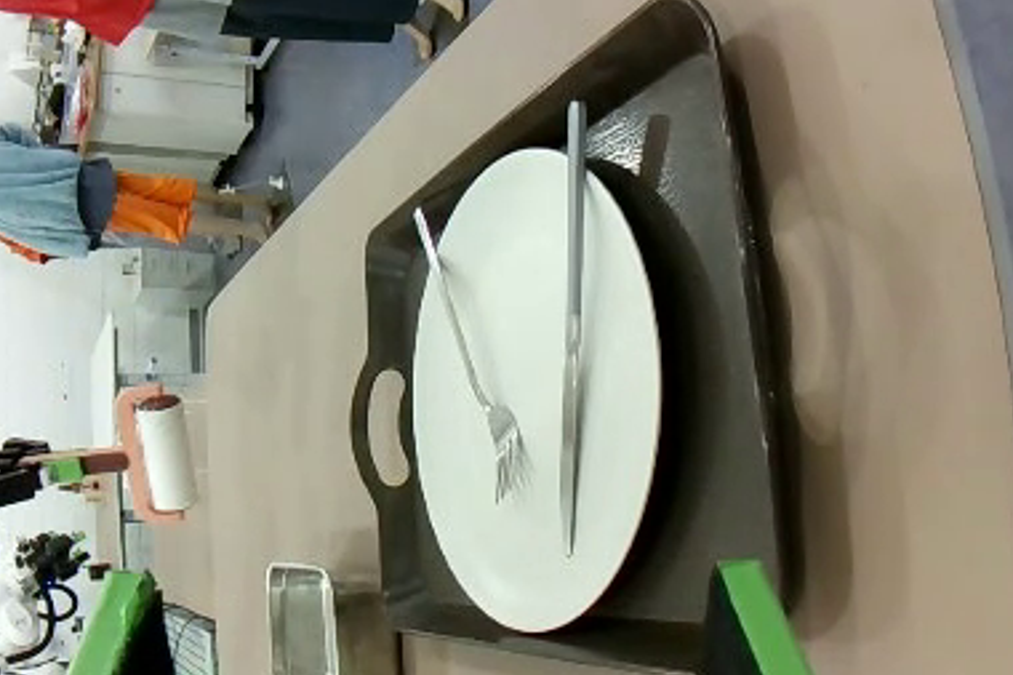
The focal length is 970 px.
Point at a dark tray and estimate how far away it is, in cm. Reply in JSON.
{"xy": [670, 124], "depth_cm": 44.1}
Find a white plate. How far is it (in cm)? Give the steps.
Location: (502, 244)
Edge pixels: (537, 150), (537, 630)
Size in pixels = 630 - 150 = 480 px
Real size ≈ 25.4 cm
Depth = focal length × real size / size in pixels = 970 × 25.4 / 480 = 51.3 cm
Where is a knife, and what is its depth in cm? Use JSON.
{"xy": [574, 116], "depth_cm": 46.1}
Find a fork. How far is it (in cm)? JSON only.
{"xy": [502, 430], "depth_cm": 54.7}
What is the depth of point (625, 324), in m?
0.44
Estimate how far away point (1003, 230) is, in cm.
29.0
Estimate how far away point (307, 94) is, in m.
3.56
